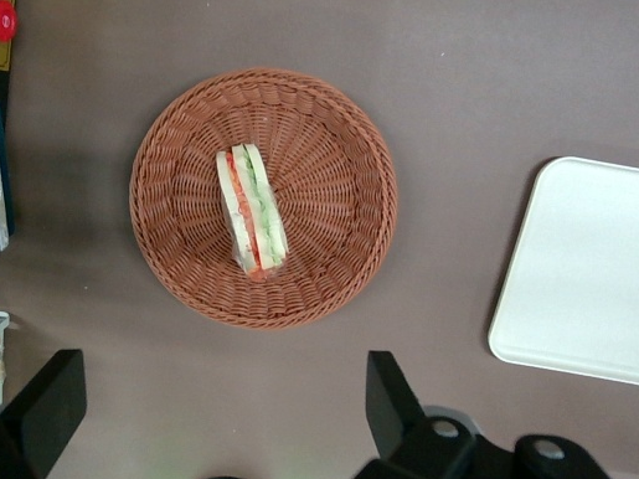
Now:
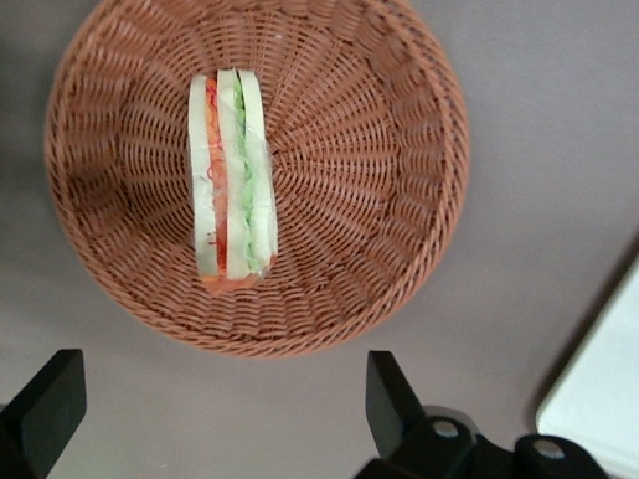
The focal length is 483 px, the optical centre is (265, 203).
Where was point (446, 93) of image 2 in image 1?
[372, 138]
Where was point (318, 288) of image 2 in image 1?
[320, 275]
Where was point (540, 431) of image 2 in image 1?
[495, 352]
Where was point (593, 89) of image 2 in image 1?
[468, 116]
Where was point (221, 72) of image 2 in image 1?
[234, 147]
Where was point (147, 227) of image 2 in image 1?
[199, 255]
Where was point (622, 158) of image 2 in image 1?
[497, 155]
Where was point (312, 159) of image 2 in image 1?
[300, 191]
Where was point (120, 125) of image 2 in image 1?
[173, 191]
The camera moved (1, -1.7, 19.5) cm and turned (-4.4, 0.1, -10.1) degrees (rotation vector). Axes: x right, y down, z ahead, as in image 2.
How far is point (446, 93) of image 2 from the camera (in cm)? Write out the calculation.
Same point in image 1: (372, 138)
Lens distortion: small
With the camera's turn undone = (372, 138) rotated by (4.4, -0.1, 10.1) degrees = (386, 120)
Parallax in x = 386 − 446 = -60 px
Pixels from centre = 386 − 265 = 121 px
Depth = (focal length × move right − pixels from centre × move ahead) ÷ parallax = (483 × 1 − 121 × 19.5) ÷ (-60) = (483 − 2359.5) ÷ (-60) = -1876.5 ÷ (-60) = 31.3 cm
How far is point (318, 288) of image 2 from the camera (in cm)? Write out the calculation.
Same point in image 1: (320, 275)
Lens distortion: small
With the camera's turn undone = (320, 275) rotated by (4.4, -0.1, 10.1) degrees = (309, 246)
Parallax in y = 246 − 288 = -42 px
Pixels from centre = 246 − 203 = 43 px
Depth = (focal length × move down − pixels from centre × move ahead) ÷ parallax = (483 × (-1.7) − 43 × 19.5) ÷ (-42) = (-821.1 − 838.5) ÷ (-42) = -1659.6 ÷ (-42) = 39.5 cm
